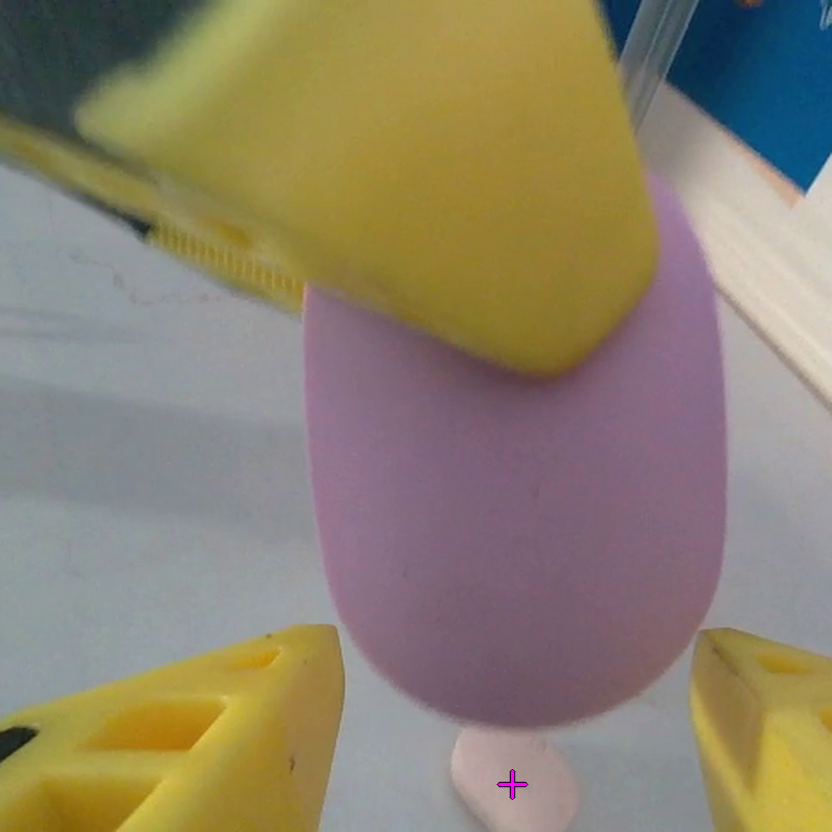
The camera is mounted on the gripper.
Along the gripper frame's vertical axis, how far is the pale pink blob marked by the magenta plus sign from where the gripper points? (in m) Looks like 0.222 m down.
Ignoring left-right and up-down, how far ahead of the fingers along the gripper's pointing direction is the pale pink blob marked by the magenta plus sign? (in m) Around 0.136 m forward.
